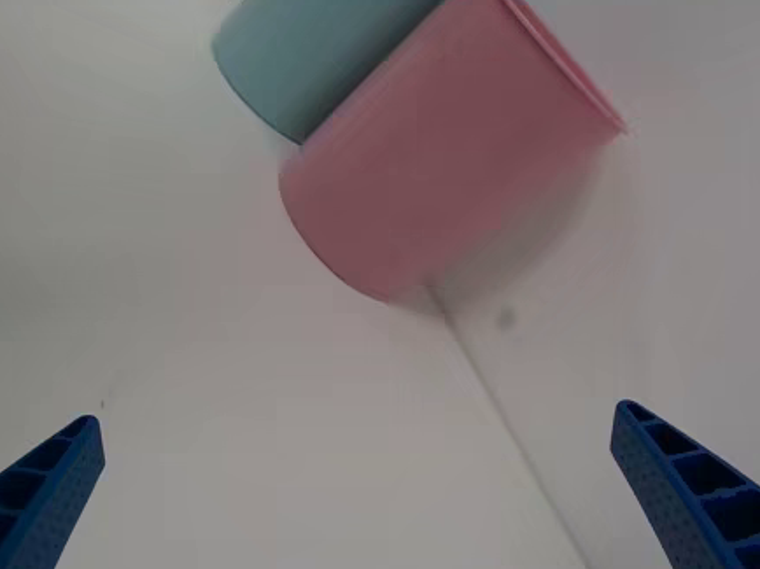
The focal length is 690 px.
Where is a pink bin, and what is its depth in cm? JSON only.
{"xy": [482, 102], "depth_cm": 45.0}
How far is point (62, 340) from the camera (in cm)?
30.6
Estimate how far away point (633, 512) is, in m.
0.522
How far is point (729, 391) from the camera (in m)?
0.489
